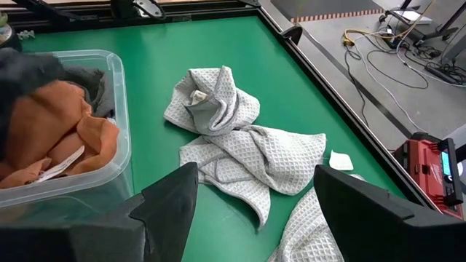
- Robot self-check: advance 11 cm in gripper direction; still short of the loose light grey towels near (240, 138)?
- yes
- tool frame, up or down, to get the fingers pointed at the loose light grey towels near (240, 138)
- The gripper should go down.
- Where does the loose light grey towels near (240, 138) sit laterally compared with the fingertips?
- Probably 0.4 cm to the left.
